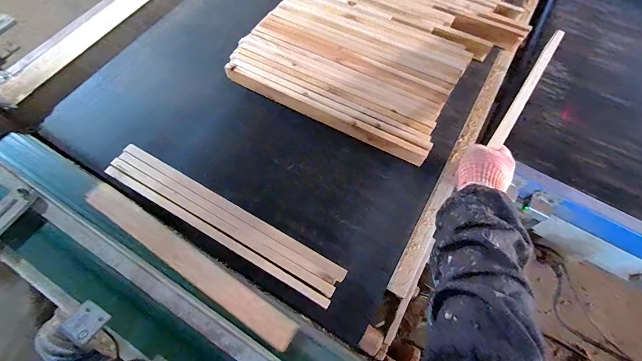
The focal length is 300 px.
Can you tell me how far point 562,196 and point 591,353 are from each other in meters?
1.210

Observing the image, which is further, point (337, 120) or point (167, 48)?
point (167, 48)

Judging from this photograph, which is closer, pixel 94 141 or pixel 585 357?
pixel 94 141

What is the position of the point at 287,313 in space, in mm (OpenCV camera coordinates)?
(-61, 243, 540)

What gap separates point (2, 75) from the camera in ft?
2.069

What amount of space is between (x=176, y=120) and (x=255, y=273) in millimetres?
419

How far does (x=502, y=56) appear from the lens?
739mm

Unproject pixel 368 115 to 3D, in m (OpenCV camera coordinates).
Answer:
(0.099, -0.136, 0.622)

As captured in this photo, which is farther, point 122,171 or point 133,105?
point 133,105

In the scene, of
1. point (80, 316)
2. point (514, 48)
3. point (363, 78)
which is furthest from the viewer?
point (514, 48)

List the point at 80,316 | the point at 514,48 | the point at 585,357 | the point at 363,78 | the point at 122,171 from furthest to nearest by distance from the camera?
1. the point at 585,357
2. the point at 514,48
3. the point at 363,78
4. the point at 122,171
5. the point at 80,316

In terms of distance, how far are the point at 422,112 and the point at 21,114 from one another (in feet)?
2.999

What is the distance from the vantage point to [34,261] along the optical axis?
56.2cm

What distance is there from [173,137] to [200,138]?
68 millimetres

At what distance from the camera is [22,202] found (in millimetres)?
575

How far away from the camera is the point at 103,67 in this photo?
2.302ft

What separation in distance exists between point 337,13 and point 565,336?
161.3 cm

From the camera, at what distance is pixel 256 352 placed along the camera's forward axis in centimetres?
48.5

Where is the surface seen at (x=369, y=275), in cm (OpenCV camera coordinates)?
(8.9, 17.3, 53.9)

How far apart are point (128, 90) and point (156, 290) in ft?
1.570

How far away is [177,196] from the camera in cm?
54.4

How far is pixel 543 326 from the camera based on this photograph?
136.5cm

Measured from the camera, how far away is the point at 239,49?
67.9cm
